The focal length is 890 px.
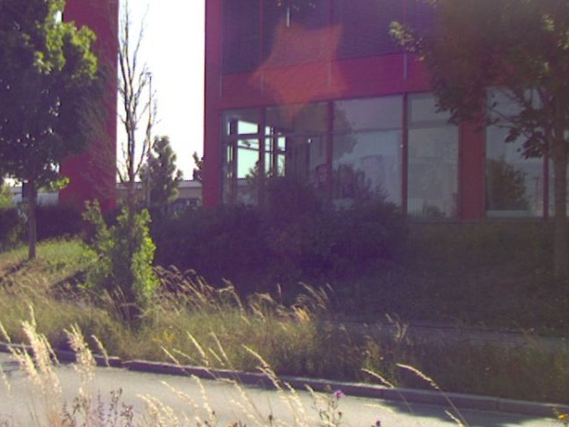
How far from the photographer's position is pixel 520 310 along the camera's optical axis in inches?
633

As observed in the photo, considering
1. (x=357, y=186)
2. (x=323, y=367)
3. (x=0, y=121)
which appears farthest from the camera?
(x=357, y=186)

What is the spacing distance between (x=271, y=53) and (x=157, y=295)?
623 inches

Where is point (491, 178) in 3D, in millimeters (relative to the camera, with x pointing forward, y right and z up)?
(25095, 5309, 892)

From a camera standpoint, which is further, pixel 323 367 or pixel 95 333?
pixel 95 333

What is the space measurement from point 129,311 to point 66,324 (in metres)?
0.90

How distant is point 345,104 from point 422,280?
9686mm

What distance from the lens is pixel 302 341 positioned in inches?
470

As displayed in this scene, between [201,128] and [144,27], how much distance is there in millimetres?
15814

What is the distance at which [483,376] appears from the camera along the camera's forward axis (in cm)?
932

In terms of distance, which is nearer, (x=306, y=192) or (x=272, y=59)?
(x=306, y=192)

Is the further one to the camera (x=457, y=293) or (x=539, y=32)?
(x=539, y=32)

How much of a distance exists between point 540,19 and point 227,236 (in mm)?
6923

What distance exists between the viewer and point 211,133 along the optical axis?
28.3m

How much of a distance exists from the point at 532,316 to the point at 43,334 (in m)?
8.42

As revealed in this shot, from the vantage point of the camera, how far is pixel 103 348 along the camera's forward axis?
11.2 meters

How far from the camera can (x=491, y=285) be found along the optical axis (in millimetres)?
17398

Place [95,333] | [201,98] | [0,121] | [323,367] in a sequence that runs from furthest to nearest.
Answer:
[201,98] → [0,121] → [95,333] → [323,367]

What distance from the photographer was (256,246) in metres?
19.4

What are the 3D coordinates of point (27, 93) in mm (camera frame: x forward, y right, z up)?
(20436, -6112, 2787)

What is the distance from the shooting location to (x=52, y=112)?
80.8 ft

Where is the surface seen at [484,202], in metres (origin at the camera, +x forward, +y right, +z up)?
(24.27, 4.95, 0.27)

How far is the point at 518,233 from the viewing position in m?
21.2
